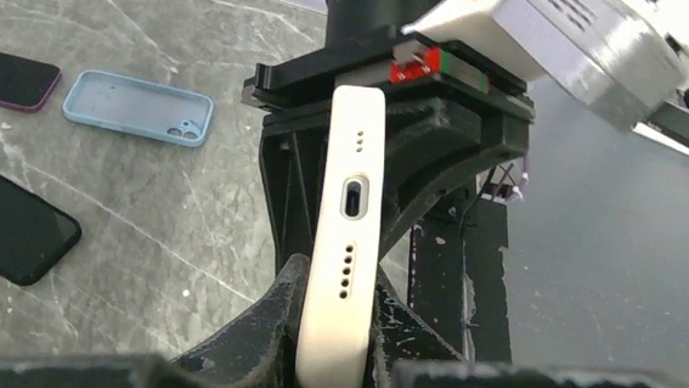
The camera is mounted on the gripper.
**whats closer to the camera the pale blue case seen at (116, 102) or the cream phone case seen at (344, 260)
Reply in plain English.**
Should be the cream phone case.

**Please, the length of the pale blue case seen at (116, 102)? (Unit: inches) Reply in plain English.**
Roughly 6.1 inches at its longest.

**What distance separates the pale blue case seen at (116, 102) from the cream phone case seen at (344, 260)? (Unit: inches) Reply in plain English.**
They're about 23.1 inches apart.

